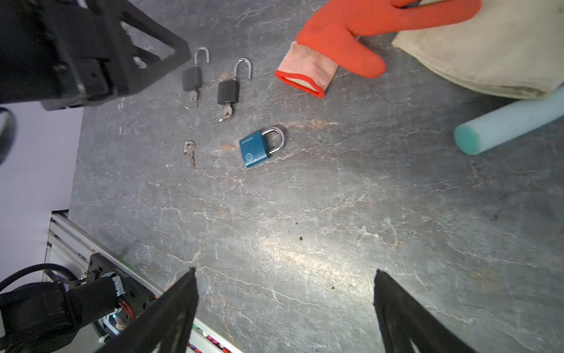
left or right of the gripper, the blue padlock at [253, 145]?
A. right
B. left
B
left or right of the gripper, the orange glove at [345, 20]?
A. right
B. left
A
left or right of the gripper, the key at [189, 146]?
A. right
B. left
B
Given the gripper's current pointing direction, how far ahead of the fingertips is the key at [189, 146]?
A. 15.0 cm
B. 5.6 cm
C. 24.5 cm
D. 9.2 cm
C
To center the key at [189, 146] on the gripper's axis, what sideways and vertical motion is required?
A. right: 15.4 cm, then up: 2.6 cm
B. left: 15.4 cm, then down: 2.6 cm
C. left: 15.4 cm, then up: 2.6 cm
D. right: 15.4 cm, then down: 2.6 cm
B
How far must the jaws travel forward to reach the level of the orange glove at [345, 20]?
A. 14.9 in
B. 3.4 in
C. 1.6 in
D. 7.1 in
D
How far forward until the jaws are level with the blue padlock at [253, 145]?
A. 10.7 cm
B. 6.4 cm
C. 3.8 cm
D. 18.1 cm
D
